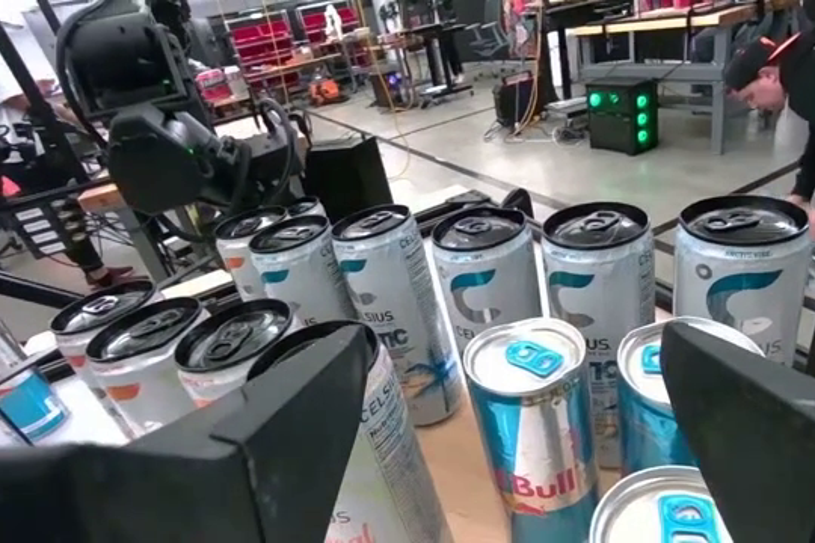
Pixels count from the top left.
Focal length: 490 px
### If the image were mirrored left to right before planning, on which side, right or left, would the black-topped can at column 744, row 246 appear?
Left

### To slide the blue canned beverage at column 654, row 439 toward the centre of the photo, which side of it should you push on, right or left?
Right

